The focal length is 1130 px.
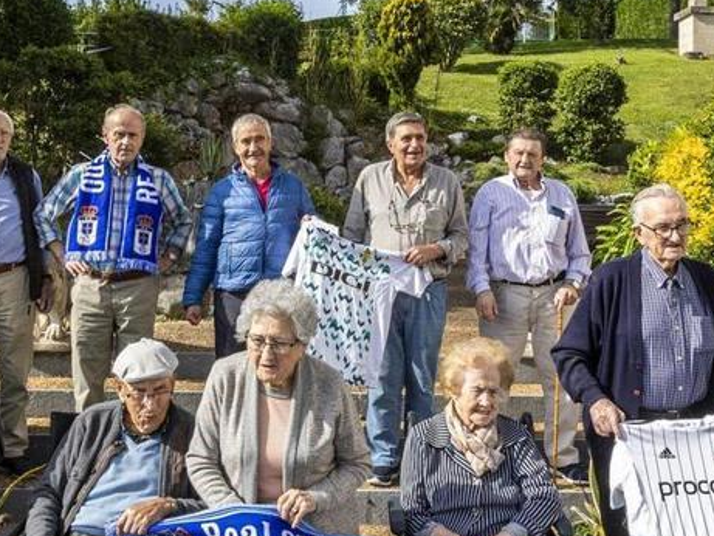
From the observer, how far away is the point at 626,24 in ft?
114

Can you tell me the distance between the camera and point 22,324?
5.99 meters

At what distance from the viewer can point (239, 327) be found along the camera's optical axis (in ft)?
14.1

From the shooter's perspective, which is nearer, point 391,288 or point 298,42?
point 391,288

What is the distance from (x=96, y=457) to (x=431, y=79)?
70.3ft

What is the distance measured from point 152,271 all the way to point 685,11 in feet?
87.4

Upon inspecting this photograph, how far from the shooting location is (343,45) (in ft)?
65.4

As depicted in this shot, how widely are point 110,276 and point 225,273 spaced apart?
60 centimetres

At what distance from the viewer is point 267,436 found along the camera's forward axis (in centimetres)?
420

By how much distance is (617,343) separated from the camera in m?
4.64

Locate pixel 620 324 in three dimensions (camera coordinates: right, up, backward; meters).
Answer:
(1.06, -0.23, -4.64)

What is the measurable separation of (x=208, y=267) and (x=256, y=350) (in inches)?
73.2

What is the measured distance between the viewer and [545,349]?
6.30 meters

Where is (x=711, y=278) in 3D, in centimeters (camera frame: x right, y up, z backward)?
(145, -4, -472)

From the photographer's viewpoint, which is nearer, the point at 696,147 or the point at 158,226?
the point at 158,226

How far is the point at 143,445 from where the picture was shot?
4203 mm

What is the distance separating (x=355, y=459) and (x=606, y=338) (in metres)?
1.18

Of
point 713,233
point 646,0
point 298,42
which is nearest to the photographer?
point 713,233

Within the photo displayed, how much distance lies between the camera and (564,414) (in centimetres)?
624

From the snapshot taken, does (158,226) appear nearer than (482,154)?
Yes

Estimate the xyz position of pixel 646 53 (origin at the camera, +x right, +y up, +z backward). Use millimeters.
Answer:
(7393, 5488, -29663)

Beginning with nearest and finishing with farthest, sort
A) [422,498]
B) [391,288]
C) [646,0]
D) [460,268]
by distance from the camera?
[422,498], [391,288], [460,268], [646,0]

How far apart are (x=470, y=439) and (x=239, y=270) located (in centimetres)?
200
